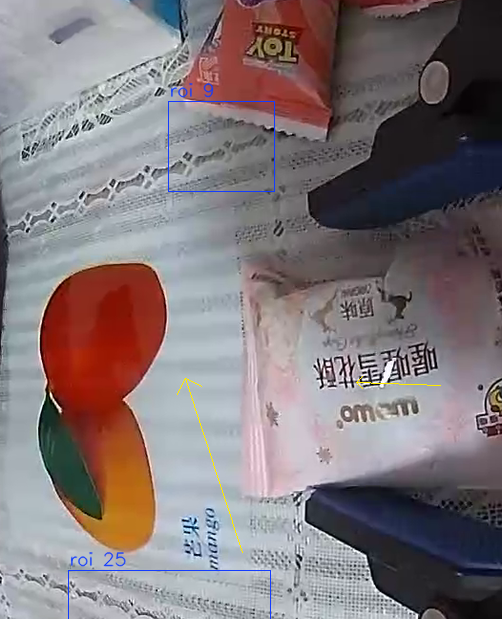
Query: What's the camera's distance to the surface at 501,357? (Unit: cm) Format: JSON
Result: {"value_cm": 9.7}
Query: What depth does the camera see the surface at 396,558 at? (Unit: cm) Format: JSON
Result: {"value_cm": 8.6}
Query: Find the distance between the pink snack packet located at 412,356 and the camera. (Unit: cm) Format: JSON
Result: {"value_cm": 10.1}
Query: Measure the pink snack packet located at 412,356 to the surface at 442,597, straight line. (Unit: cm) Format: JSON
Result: {"value_cm": 4.2}
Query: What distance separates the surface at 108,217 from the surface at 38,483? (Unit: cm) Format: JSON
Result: {"value_cm": 8.8}
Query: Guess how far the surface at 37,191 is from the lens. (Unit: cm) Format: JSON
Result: {"value_cm": 18.8}
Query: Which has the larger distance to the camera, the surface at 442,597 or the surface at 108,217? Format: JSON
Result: {"value": "surface at 108,217"}
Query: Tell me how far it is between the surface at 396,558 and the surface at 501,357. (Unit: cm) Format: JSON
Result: {"value_cm": 3.9}
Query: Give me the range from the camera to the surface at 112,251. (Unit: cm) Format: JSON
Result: {"value_cm": 16.7}
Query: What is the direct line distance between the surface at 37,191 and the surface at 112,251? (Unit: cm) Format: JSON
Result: {"value_cm": 4.5}
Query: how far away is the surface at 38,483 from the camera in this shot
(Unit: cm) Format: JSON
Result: {"value_cm": 17.5}
